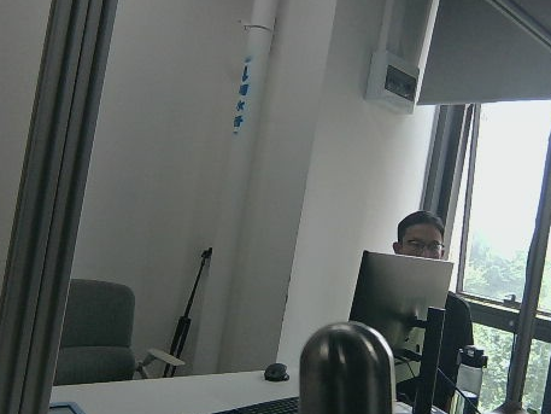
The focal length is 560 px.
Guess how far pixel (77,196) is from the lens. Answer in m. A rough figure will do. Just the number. 0.63
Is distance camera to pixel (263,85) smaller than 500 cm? Yes.
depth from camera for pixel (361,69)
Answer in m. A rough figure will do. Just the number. 2.73
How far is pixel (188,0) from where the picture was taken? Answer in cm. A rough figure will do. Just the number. 292
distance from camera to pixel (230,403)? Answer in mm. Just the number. 1410
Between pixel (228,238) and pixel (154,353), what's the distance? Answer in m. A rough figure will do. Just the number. 0.73
